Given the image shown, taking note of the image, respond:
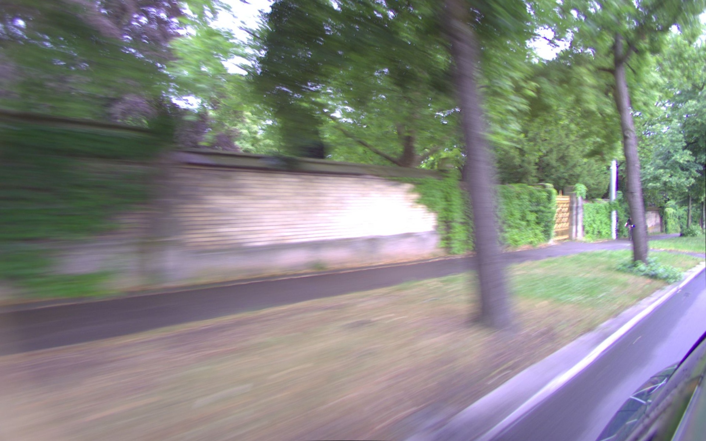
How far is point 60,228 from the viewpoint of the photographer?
5526mm

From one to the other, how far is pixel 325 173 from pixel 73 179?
4918 millimetres

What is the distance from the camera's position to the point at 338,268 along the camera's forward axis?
350 inches

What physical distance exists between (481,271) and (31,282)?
851cm

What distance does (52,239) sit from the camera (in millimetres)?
5479

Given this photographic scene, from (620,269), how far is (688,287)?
4.16 feet

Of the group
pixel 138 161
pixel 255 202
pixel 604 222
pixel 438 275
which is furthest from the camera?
pixel 604 222

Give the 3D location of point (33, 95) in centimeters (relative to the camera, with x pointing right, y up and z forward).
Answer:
(-487, 180, 565)

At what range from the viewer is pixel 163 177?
628cm

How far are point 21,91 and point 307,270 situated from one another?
18.5 feet

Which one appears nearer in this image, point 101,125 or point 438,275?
point 101,125

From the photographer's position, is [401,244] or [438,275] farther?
[401,244]

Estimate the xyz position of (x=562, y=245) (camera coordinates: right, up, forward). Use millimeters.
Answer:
(10193, -1334, 17347)

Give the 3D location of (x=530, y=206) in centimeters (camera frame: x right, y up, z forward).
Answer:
(803, 43, 1611)

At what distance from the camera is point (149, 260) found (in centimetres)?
632

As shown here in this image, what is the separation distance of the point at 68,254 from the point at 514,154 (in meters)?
21.6

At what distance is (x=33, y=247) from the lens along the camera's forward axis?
17.5 ft

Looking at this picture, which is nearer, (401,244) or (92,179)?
(92,179)

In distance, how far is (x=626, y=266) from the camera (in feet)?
29.0

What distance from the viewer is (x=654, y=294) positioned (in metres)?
6.90

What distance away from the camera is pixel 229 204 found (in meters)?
7.31

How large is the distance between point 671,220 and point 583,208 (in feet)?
87.3

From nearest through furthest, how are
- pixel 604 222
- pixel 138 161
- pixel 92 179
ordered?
pixel 92 179 < pixel 138 161 < pixel 604 222
